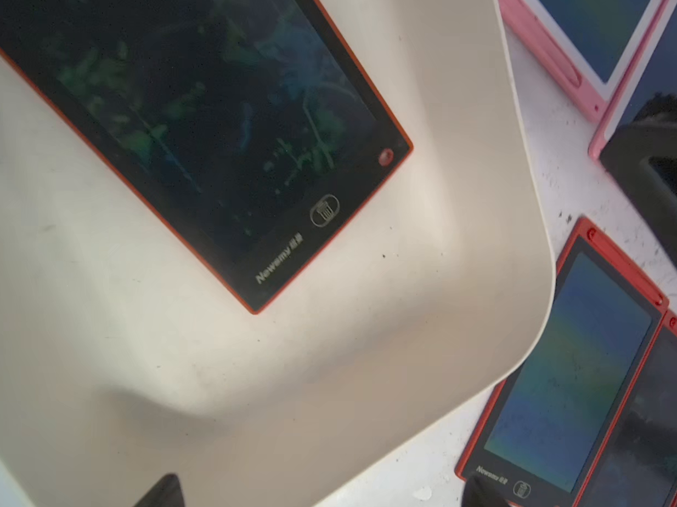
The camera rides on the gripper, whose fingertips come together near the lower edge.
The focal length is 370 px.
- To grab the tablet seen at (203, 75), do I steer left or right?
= left
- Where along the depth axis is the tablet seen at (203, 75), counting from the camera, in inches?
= 7.4
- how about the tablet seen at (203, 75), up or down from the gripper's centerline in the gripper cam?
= up
